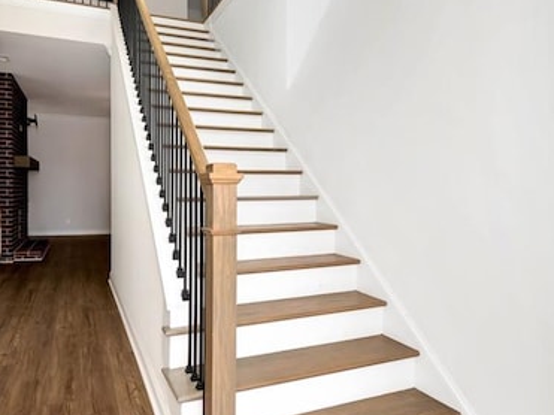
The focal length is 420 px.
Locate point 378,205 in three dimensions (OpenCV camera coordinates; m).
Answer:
(0.54, -0.02, 2.37)

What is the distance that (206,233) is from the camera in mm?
1392

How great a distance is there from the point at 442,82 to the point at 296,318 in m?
1.29

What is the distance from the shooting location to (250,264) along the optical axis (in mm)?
2299

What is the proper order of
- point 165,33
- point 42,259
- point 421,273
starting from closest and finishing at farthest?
point 421,273 < point 165,33 < point 42,259

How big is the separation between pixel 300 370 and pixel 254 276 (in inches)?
20.6

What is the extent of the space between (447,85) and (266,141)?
1.70 m

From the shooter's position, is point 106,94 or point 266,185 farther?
point 106,94

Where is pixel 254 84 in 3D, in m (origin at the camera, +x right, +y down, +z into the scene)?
(-0.22, -1.15, 3.80)

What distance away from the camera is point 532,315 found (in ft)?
5.42

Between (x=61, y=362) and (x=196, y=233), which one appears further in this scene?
(x=61, y=362)

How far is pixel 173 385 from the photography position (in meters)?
1.64

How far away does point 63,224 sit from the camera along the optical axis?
27.1 feet

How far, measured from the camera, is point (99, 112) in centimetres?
805

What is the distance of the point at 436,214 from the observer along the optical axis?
200cm

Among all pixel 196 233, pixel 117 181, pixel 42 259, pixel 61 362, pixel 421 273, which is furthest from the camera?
pixel 42 259

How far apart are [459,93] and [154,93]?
63.6 inches

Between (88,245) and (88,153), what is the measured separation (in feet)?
8.22

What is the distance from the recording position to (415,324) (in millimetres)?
2130

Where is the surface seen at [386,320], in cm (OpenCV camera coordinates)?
(55, 58, 228)

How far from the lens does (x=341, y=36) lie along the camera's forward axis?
2.64 meters

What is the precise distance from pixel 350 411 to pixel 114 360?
148 cm

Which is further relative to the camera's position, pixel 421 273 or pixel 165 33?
pixel 165 33
